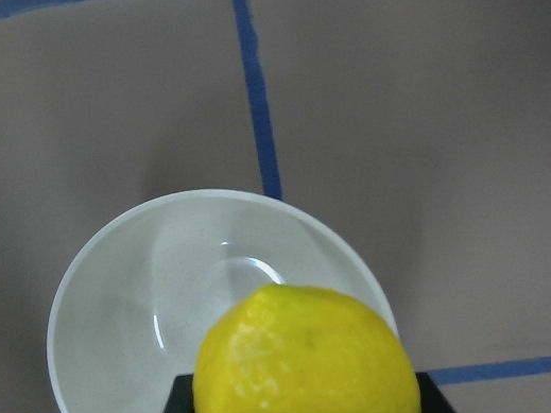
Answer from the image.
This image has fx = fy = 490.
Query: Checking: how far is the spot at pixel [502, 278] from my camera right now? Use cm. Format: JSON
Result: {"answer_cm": 26.6}
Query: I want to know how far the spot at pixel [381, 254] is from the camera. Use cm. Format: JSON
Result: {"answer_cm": 26.7}
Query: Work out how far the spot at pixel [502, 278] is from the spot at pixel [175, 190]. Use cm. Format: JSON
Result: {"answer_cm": 18.3}
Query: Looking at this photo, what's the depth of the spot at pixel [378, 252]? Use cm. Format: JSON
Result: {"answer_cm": 26.7}
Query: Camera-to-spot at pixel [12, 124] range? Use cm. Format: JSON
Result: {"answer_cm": 26.7}
